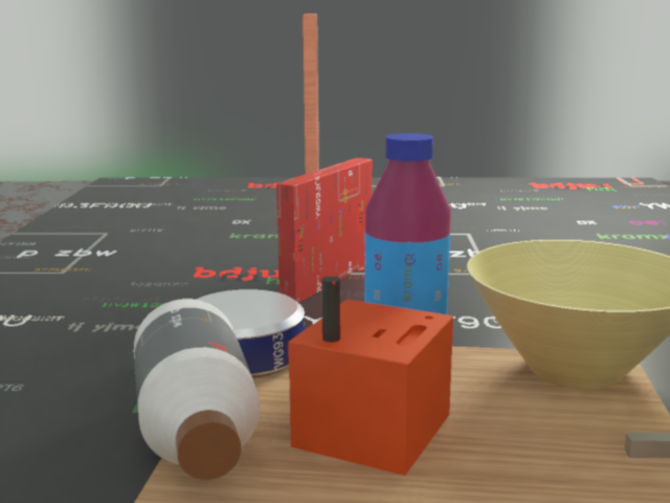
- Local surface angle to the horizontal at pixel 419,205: 64 degrees
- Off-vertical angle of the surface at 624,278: 32 degrees
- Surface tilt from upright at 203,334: 78 degrees
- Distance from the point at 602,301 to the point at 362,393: 9.3 inches
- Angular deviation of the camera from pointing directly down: 74 degrees
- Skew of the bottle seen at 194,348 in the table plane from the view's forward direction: 15 degrees
